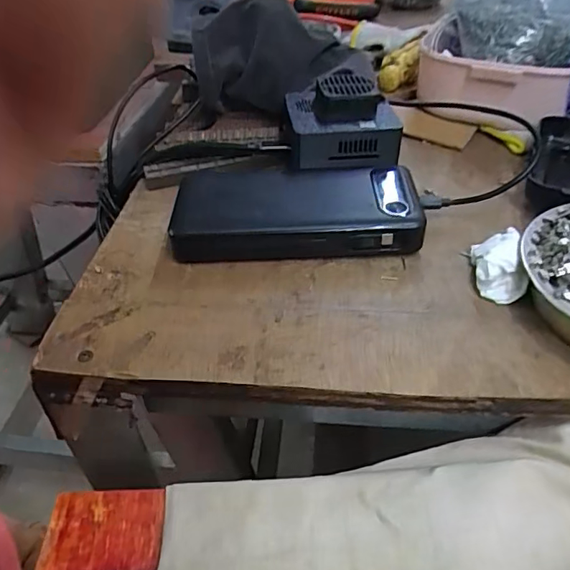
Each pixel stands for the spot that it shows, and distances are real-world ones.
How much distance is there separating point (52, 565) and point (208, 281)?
0.527 ft

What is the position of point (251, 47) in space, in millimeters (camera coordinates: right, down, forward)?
(-26, -188, 410)

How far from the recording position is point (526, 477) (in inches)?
9.70

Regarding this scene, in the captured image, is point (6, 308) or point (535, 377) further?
point (6, 308)

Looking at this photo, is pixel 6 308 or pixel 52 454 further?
pixel 6 308

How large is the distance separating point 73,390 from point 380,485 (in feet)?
0.531

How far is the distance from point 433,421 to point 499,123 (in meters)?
0.262

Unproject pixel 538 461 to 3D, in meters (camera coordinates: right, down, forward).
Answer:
(0.123, 0.086, 0.251)

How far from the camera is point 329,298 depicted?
0.291m

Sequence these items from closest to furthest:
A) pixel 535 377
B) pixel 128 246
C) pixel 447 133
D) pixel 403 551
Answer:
pixel 403 551 → pixel 535 377 → pixel 128 246 → pixel 447 133

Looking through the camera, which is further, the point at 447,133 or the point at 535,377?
the point at 447,133

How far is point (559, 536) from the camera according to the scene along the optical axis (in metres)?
0.223

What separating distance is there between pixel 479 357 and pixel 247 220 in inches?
5.94

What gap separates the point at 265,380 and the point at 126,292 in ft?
0.346

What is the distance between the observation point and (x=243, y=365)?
26.0 cm

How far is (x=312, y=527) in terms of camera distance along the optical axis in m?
0.227

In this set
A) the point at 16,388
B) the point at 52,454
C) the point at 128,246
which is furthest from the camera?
the point at 16,388

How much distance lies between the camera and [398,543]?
0.725 ft

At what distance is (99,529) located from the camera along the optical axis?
0.236m

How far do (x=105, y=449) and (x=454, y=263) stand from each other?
9.23 inches

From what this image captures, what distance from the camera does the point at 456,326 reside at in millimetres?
275

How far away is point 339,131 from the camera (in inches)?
13.79

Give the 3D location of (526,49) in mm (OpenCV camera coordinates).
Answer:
(186, -182, 399)
